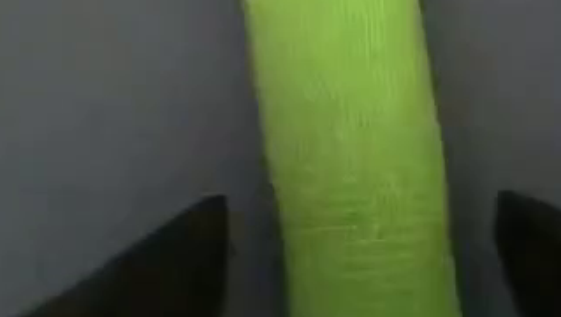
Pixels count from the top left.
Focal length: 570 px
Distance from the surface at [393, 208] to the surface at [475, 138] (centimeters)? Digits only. 4.1
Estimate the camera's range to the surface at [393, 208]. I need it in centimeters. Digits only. 10.3
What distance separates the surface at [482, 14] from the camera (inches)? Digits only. 5.2
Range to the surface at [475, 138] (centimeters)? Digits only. 13.2
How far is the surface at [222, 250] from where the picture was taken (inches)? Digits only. 4.0
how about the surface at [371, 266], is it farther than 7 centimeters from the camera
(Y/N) Y
